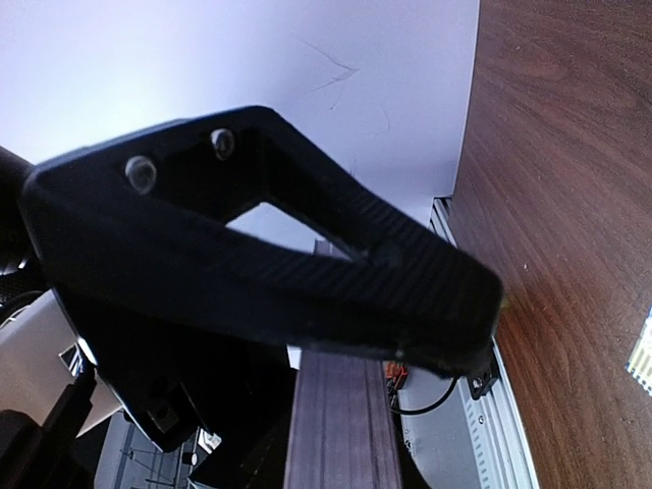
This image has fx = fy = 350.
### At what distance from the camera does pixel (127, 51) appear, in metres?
The depth is 0.382 m.

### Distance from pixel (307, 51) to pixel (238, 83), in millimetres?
The distance is about 104 mm.

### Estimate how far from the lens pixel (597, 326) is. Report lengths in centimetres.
17.9 cm from the camera.

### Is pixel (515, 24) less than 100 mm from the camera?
no

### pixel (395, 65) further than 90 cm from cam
no

